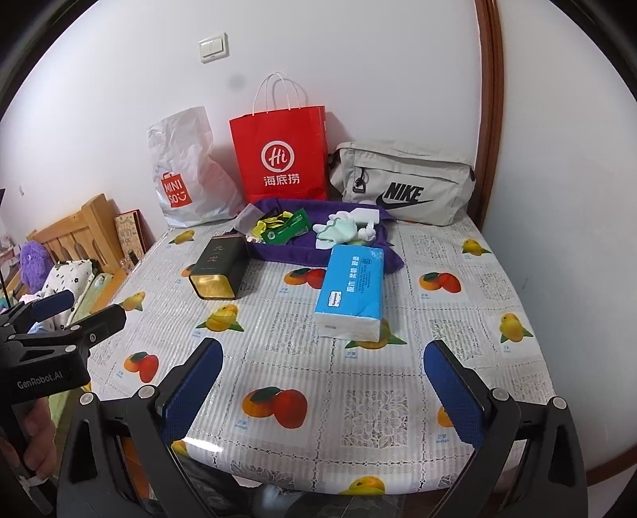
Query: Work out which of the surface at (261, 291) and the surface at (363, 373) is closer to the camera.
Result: the surface at (363, 373)
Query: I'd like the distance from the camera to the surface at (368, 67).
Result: 485 millimetres
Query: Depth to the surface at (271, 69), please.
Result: 495 millimetres
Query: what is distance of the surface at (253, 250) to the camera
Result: 482 millimetres
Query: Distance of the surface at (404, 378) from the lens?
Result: 285 millimetres
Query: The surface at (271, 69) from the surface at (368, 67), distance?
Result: 266 millimetres
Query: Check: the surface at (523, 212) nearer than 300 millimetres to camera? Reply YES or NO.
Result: NO
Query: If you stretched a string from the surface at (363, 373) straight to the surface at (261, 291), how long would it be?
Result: 229 millimetres
